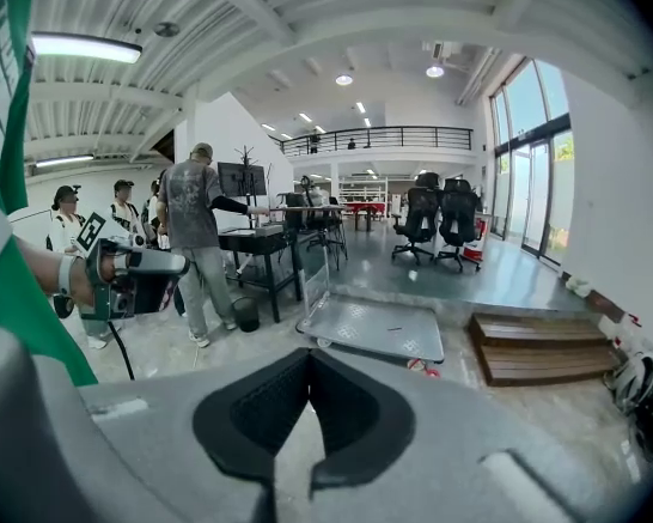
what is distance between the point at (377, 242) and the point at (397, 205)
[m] approx. 4.92 meters
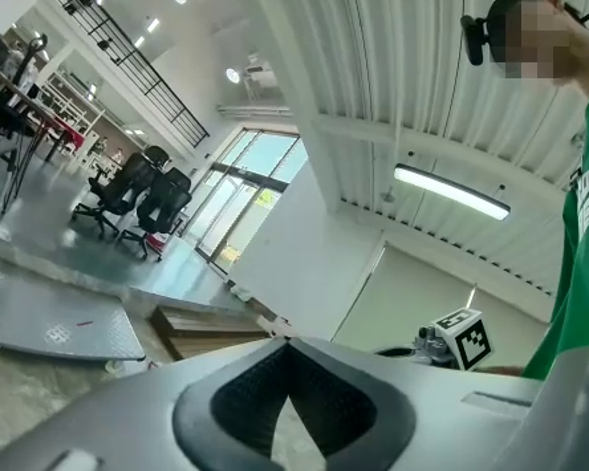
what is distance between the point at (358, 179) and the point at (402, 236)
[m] approx. 1.31 meters
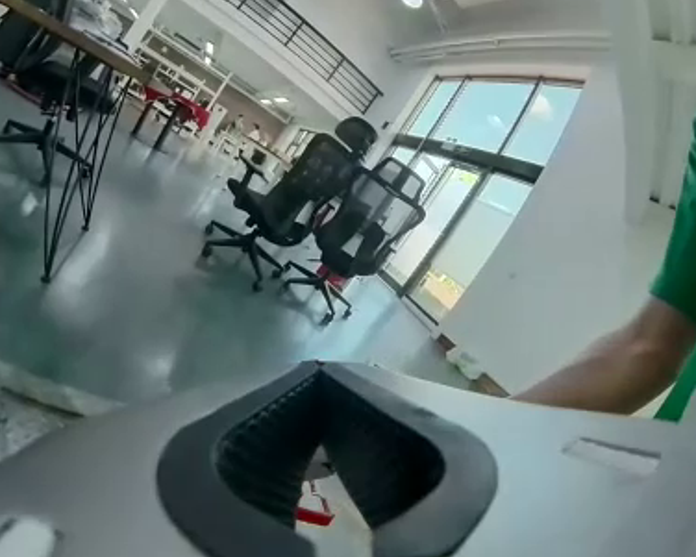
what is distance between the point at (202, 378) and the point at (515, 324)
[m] approx. 3.13 meters
